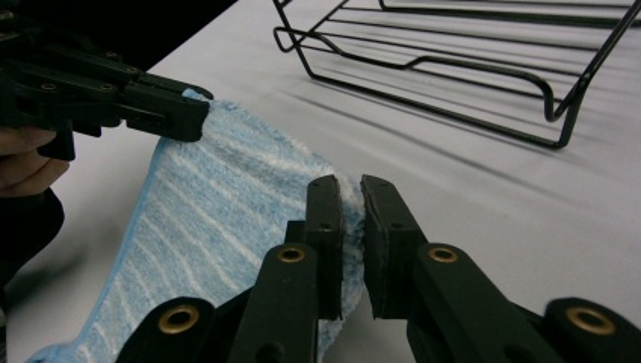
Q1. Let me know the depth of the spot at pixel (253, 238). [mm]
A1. 151 mm

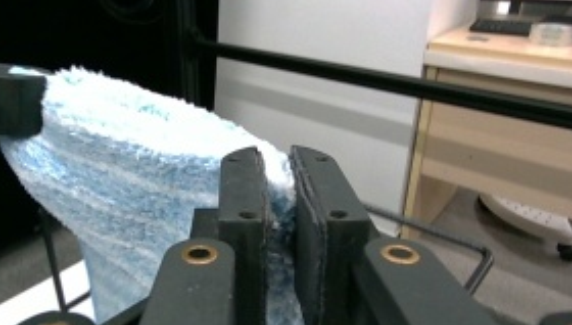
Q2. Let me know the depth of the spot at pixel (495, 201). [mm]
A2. 1749 mm

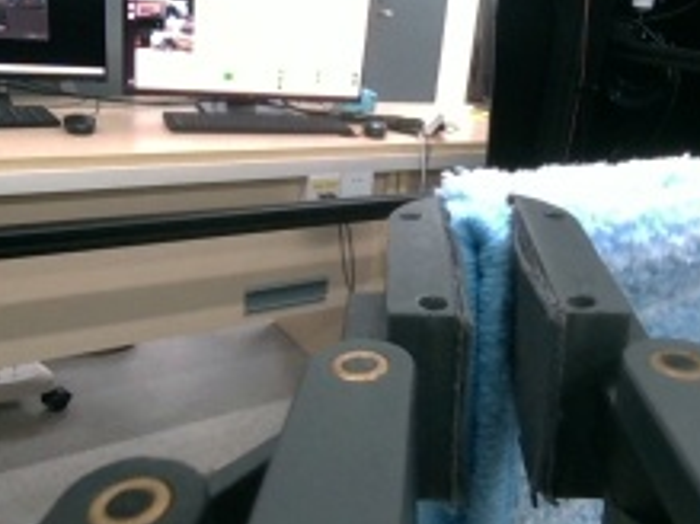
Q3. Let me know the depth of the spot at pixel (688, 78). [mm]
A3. 1312 mm

